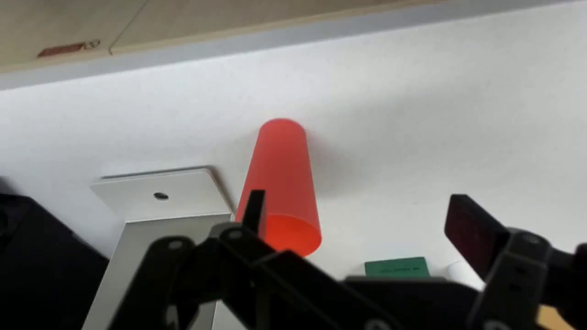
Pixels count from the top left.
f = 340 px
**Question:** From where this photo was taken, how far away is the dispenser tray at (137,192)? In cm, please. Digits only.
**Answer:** 47.9

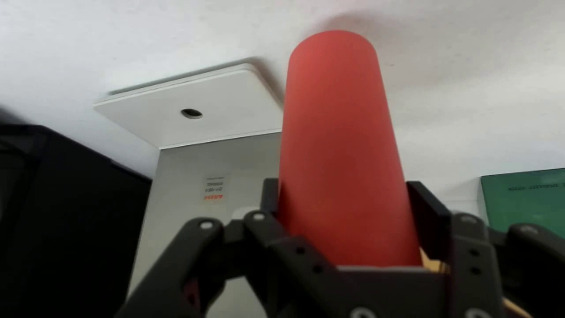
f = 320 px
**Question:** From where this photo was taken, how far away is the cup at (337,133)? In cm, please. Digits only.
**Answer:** 15.7

